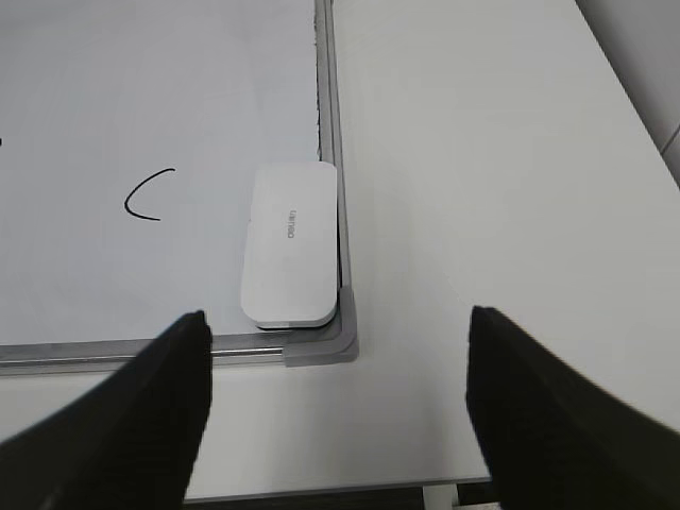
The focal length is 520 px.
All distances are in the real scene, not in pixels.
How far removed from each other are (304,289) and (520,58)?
34.5cm

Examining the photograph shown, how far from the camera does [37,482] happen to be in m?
0.06

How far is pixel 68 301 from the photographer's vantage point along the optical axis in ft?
1.18

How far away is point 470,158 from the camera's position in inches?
17.34

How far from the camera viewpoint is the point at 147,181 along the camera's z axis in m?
0.42

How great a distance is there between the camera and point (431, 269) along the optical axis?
0.38 m

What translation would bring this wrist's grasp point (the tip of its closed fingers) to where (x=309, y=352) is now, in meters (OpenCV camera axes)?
(-0.019, 0.048, 0.205)

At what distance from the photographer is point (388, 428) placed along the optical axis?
311 mm

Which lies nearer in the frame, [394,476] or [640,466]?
[640,466]

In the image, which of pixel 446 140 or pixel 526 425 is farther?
pixel 446 140

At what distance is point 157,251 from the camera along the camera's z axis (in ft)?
1.25

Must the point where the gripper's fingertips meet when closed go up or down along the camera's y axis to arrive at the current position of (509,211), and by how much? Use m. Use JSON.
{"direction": "up", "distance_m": 0.044}

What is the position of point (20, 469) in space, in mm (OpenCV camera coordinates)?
(-40, 29, 65)

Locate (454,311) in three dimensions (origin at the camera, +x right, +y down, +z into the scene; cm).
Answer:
(7.6, 5.2, 35.5)

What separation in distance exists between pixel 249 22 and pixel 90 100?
18.0 centimetres

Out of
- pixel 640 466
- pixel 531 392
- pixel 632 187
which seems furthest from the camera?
pixel 632 187

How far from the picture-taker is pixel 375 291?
14.39 inches

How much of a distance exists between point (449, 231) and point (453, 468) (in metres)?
0.17

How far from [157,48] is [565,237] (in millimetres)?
423

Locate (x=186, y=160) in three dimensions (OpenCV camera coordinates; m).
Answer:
(-0.130, -0.062, 0.434)

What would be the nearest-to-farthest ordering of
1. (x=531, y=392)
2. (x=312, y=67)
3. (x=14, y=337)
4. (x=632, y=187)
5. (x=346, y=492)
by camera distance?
(x=531, y=392) < (x=346, y=492) < (x=14, y=337) < (x=632, y=187) < (x=312, y=67)

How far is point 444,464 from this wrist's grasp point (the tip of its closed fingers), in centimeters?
21.4

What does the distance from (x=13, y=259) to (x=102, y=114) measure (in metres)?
0.16

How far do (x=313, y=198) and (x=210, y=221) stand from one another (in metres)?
0.08

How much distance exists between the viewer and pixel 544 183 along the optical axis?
423 mm

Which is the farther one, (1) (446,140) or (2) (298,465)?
(1) (446,140)

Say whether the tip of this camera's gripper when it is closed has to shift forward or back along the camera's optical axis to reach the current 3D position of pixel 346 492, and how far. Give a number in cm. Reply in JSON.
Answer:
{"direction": "forward", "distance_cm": 17.4}
